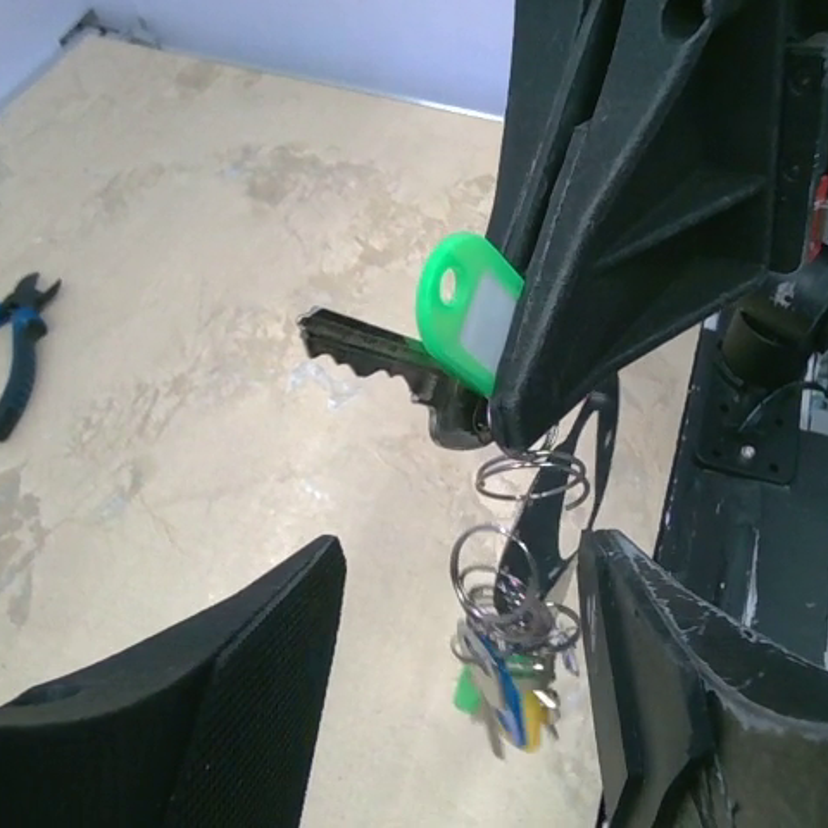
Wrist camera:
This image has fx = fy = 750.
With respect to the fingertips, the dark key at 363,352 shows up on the left side of the frame.
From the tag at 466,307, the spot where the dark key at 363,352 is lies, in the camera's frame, 0.015 m left, 0.009 m down and 0.012 m back.
